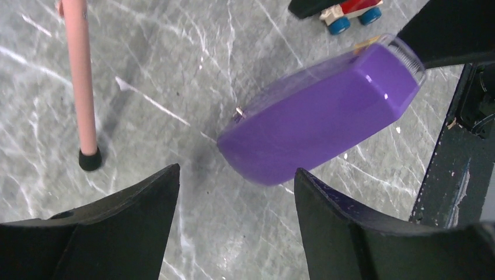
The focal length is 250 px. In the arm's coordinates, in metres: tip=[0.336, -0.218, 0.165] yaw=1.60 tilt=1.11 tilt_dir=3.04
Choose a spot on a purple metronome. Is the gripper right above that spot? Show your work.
Purple metronome: at (326, 110)
Going straight down, the gripper lands at: (209, 182)
Gap right in the image ≈ 0.056 m
Gap up in the image ≈ 0.039 m
Image right, in the arm's axes = (cos(yaw), sin(yaw)) = (cos(1.60), sin(1.60)) = (-0.029, 1.000)
Image up, in the arm's axes = (-sin(yaw), cos(yaw)) = (-1.000, -0.029)
Move = gap right × image right + gap up × image up = 0.056 × (-0.029, 1.000) + 0.039 × (-1.000, -0.029) = (-0.041, 0.055) m
Target = tip + move = (0.336, -0.218) + (-0.041, 0.055) = (0.295, -0.163) m
Distance to move = √((-0.041)² + 0.055²) = 0.069 m
Lined up (within 0.02 m)? 0.069 ≥ 0.02, so no
